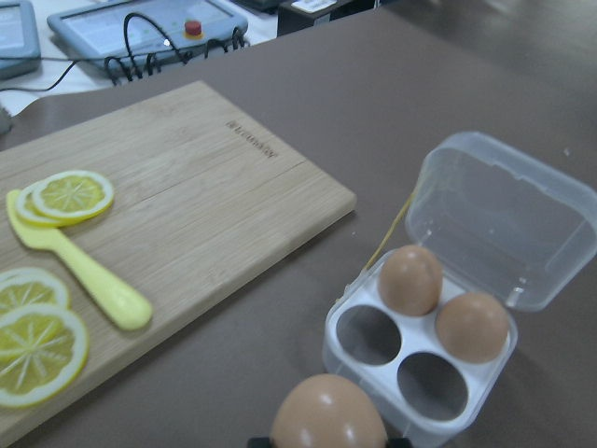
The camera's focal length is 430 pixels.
additional distance the spot at (345, 246) beyond the spot at (492, 323) ... 109 millimeters
additional distance the spot at (498, 96) beyond the spot at (412, 194) ... 271 millimeters
viewer distance to the spot at (359, 338) ... 303 millimeters
the spot at (412, 194) distance from the spot at (170, 289) ... 180 millimeters
depth reading for the spot at (392, 313) ... 290 millimeters
